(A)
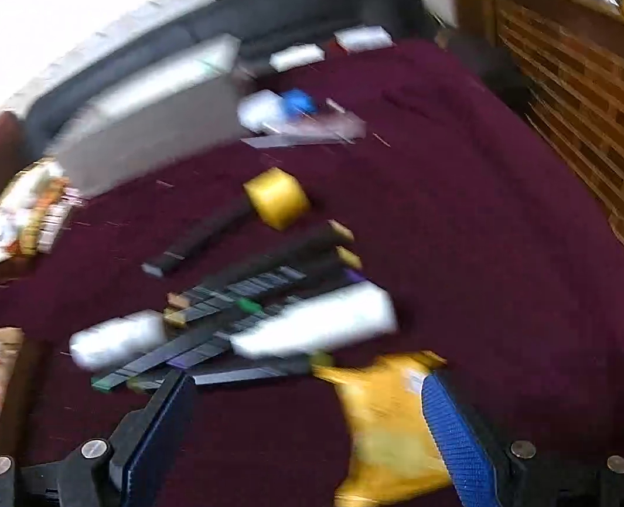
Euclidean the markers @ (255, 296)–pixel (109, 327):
0.12 meters
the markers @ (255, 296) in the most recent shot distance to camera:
0.25 meters
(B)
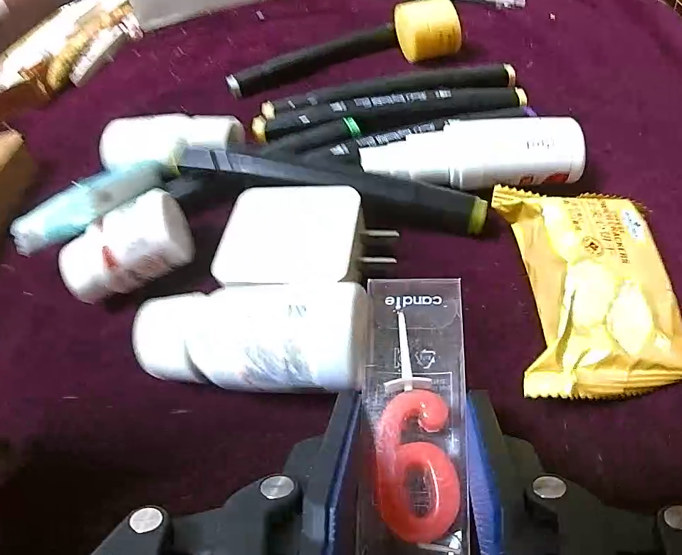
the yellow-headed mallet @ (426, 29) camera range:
0.24 meters
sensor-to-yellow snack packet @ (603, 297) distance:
0.12 meters
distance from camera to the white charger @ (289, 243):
0.16 meters
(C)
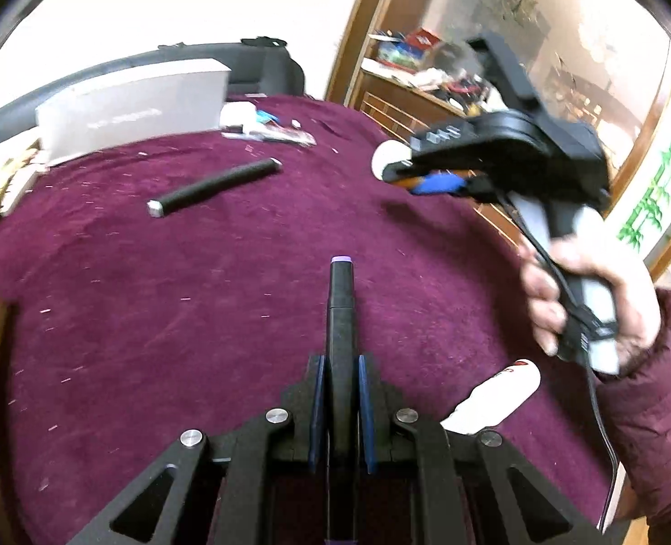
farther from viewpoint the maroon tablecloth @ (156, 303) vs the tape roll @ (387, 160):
the tape roll
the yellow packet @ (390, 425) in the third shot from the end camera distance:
0.16 meters
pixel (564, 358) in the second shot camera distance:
0.12 meters
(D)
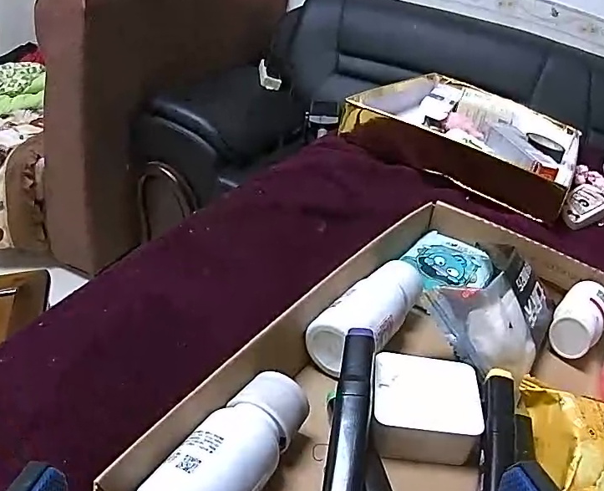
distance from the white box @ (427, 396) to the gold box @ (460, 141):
0.30 meters
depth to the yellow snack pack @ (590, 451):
0.18 meters
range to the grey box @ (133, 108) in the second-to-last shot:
0.24 meters
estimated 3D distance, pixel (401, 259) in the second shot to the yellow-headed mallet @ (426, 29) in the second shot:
0.16 meters
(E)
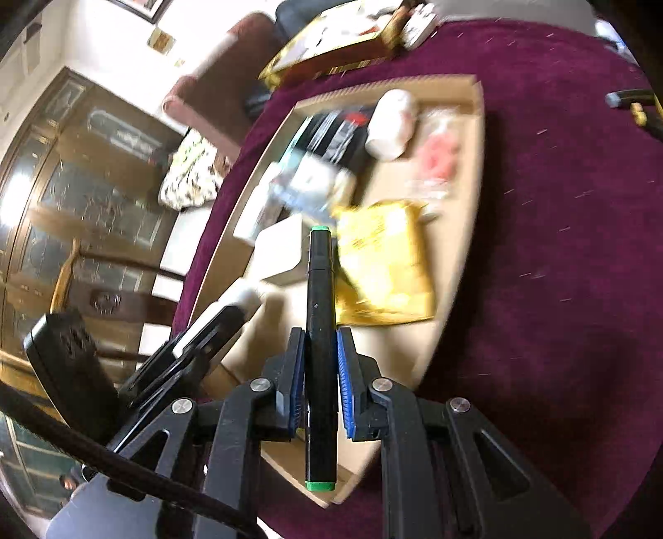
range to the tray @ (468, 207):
0.14 meters
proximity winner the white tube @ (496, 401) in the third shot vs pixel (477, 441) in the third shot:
pixel (477, 441) in the third shot
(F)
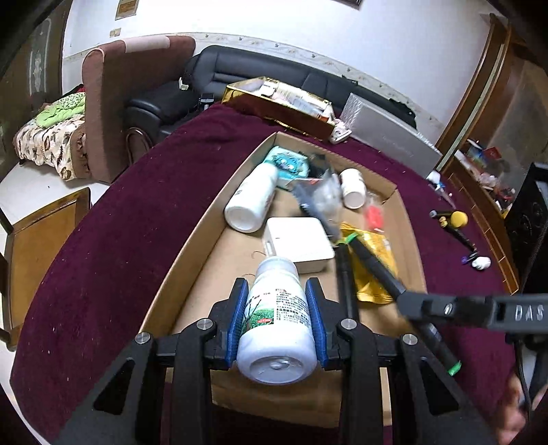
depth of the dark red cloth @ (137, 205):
0.16 meters
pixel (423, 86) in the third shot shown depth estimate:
0.90 meters
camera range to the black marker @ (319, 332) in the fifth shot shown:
0.12 meters
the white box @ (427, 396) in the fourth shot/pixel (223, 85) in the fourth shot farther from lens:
pixel (223, 85) in the fourth shot
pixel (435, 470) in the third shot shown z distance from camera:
0.05 meters
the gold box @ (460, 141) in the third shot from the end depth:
0.44 meters
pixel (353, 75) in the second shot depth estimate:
0.26 meters
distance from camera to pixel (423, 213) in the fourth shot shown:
0.35 meters
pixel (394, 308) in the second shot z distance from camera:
0.14 meters
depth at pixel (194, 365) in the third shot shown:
0.13 meters
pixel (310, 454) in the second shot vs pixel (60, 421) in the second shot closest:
pixel (310, 454) in the second shot
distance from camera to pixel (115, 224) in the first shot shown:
0.40 meters
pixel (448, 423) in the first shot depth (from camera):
0.09 meters
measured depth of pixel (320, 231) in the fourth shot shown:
0.37 meters
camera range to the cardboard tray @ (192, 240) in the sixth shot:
0.13 meters
